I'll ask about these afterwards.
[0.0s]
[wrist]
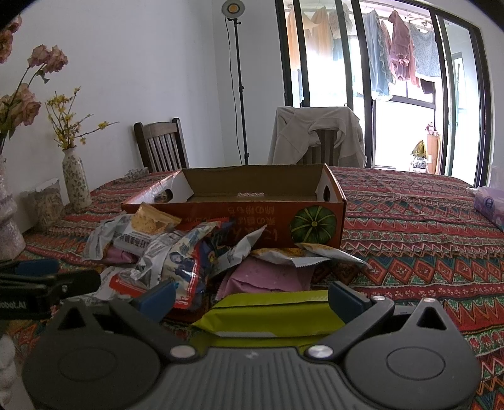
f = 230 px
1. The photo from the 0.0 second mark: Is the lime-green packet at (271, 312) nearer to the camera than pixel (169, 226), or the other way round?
The lime-green packet at (271, 312).
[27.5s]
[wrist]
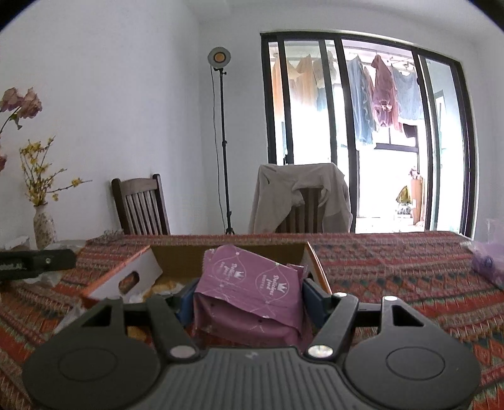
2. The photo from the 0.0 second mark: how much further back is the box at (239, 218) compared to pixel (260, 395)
10.2 inches.
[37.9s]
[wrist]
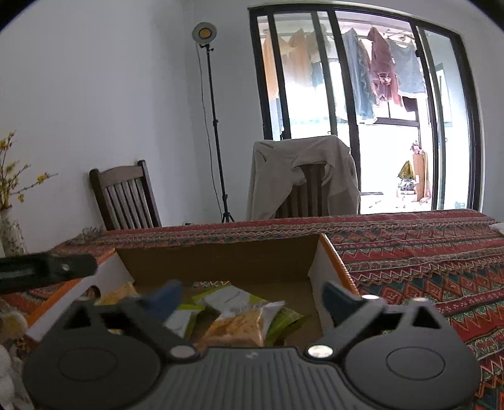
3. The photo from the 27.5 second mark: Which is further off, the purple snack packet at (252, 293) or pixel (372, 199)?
Pixel (372, 199).
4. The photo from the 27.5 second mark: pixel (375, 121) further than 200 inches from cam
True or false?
False.
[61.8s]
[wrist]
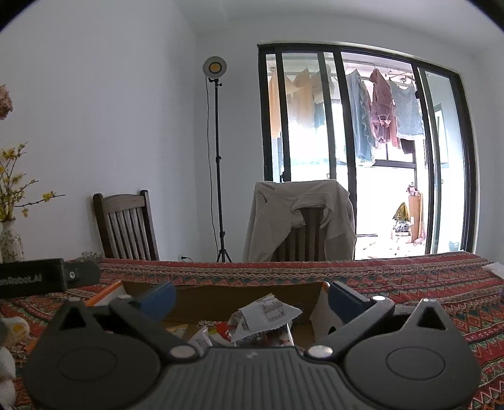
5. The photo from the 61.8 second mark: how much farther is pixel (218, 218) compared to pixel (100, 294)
62.6 inches.
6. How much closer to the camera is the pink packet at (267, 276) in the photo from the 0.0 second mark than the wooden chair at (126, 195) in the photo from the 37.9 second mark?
28.4 inches.
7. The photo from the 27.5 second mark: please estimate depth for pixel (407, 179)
126.5 inches.
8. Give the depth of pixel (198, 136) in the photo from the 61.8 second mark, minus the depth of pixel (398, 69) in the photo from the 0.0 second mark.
-11.6 inches.
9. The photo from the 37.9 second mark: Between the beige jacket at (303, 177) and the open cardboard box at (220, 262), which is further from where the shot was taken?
The beige jacket.
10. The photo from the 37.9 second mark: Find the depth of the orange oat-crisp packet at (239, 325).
6.9 inches.
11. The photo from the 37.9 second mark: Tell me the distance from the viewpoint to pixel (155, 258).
13.2 inches.
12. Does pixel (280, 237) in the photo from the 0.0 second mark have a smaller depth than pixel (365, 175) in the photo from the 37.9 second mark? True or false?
True.
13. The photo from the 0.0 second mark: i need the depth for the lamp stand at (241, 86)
62.5 inches.
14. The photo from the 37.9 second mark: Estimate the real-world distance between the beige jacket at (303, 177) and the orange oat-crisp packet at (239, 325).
38.8 inches.
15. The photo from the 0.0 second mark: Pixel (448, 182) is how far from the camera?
22.2 inches.
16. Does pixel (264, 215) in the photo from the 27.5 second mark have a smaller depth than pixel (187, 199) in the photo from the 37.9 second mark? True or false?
True.
